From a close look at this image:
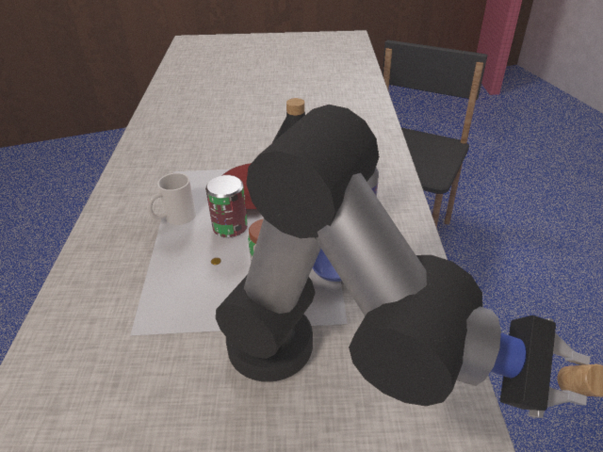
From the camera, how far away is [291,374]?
2.522 feet

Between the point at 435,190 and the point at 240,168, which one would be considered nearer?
the point at 240,168

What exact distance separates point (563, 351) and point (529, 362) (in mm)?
56

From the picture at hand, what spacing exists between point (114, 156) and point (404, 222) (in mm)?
760

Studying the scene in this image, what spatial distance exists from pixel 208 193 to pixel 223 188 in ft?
0.100

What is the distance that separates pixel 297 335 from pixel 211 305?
18.5 centimetres

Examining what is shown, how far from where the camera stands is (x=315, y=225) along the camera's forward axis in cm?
52.3

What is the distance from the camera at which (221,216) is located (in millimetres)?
994

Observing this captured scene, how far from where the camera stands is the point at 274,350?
709mm

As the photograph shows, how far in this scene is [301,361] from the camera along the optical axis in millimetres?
770

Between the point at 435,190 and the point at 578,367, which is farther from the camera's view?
the point at 435,190

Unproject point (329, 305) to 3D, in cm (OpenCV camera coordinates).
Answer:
(4.9, 14.0, 88.6)

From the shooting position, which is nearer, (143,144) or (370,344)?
(370,344)

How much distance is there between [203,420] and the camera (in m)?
0.723

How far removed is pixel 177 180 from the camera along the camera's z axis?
1075 millimetres

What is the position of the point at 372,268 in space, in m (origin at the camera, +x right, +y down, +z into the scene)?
(0.071, 0.043, 0.499)

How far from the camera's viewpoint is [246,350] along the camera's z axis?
74.9cm
